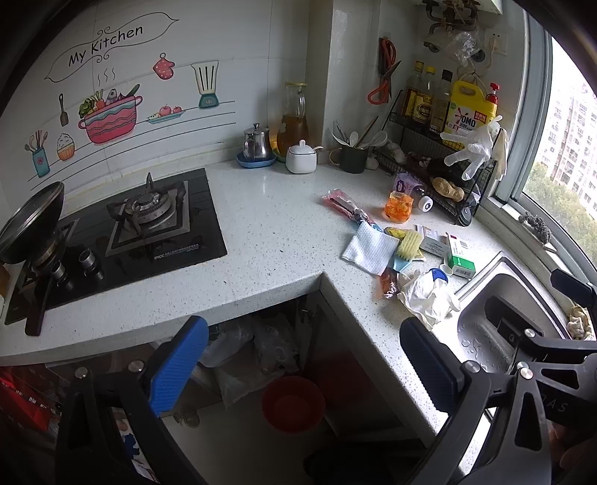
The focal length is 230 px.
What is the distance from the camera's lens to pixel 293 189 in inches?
22.76

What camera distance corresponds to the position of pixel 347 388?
48.5 centimetres

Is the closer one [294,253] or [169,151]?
[294,253]

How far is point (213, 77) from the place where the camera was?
51.7cm

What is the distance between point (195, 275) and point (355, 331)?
273 mm

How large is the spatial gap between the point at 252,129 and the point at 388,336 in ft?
2.162

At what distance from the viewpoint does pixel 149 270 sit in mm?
346

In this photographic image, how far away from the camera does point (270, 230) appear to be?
45.3 cm

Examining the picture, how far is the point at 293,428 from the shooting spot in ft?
2.144

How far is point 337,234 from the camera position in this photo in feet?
1.487

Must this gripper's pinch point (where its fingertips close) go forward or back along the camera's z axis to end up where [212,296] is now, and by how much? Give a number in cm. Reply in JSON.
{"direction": "forward", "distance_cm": 19.8}

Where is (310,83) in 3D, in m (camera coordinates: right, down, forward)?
(0.034, -0.557, 0.613)

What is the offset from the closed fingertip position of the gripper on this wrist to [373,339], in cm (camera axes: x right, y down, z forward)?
(10.1, 8.9, 16.0)

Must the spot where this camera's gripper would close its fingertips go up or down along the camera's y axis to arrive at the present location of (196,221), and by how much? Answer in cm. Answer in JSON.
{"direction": "up", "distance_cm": 9.7}

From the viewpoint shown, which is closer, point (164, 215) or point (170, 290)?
point (170, 290)

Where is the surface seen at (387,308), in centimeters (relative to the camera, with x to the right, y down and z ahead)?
(13.3, 8.9, 32.9)

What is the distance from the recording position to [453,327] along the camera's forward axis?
30.0cm

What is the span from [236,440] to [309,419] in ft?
1.135

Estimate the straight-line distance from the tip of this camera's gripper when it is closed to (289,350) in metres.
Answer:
0.724

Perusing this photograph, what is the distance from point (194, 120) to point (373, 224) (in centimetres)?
62.1

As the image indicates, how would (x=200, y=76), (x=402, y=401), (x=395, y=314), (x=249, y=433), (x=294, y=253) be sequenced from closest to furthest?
(x=402, y=401) → (x=395, y=314) → (x=294, y=253) → (x=200, y=76) → (x=249, y=433)

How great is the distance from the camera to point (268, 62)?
0.548 metres

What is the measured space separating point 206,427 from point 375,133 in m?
1.363

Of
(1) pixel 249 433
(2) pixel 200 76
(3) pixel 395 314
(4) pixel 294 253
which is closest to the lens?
(3) pixel 395 314

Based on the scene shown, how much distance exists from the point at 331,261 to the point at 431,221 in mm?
323

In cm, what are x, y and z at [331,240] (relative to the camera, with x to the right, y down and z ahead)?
(5.8, -1.8, 43.7)

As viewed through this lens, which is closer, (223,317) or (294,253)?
(223,317)
